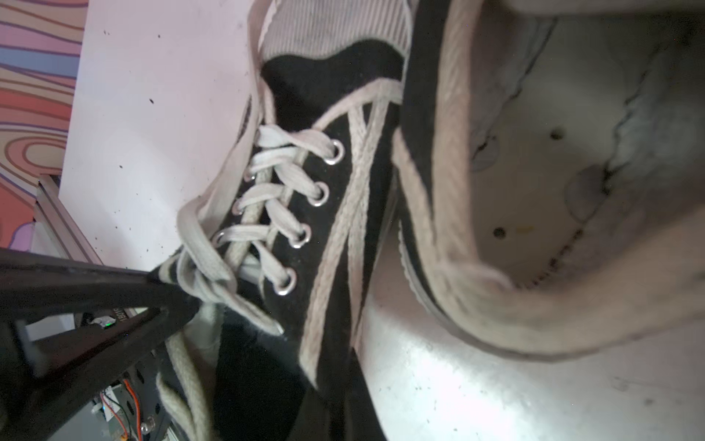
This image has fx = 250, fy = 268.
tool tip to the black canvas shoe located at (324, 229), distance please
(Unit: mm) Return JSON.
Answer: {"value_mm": 49}
